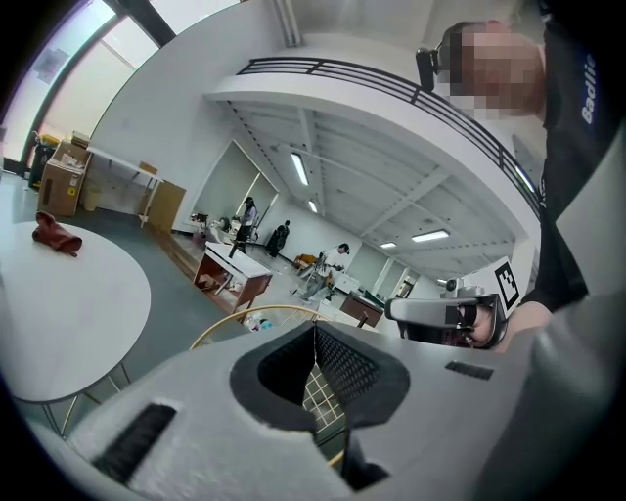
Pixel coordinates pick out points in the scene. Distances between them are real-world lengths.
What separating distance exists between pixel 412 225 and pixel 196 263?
4431 millimetres

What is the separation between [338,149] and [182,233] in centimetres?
370.5

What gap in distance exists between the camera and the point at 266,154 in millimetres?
3701

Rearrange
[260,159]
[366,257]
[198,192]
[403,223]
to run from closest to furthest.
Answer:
[198,192], [403,223], [260,159], [366,257]

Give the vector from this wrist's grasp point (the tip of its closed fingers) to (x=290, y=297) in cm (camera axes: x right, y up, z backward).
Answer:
(-53.2, -103.9, -309.4)

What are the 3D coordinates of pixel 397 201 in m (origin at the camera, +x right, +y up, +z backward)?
(1.683, 0.970, -2.641)

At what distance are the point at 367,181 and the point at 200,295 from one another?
10.258 feet

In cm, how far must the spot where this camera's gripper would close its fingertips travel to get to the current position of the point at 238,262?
138.6

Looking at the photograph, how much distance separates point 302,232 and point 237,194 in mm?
2485

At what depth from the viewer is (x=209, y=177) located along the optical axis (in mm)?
2822

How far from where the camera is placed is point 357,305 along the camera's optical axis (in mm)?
2848

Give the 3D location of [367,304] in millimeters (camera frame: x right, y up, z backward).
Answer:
(1101, -1132, -2812)

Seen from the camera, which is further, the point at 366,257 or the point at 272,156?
the point at 366,257

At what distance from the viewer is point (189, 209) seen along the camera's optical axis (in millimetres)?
2641

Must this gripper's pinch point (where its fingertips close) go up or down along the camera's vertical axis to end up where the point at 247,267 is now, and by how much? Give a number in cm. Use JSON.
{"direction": "down", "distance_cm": 11.9}

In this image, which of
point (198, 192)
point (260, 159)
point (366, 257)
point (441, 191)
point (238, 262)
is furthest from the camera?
point (366, 257)

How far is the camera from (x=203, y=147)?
85.16 inches

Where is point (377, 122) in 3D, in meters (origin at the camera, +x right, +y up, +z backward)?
(0.634, 1.265, -1.133)

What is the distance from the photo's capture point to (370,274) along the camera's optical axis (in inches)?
186.69

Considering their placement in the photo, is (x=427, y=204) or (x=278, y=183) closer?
(x=427, y=204)

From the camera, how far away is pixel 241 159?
3.391m

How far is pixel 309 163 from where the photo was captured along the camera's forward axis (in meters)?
3.041

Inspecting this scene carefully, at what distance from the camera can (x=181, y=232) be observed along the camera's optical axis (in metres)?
2.686

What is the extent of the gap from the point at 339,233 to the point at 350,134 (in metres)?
3.454

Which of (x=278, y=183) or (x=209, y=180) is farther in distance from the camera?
(x=278, y=183)

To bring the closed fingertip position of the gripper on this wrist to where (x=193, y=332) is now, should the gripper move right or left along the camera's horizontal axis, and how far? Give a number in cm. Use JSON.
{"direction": "left", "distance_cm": 84.2}

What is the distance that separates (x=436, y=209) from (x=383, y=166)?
123.1 centimetres
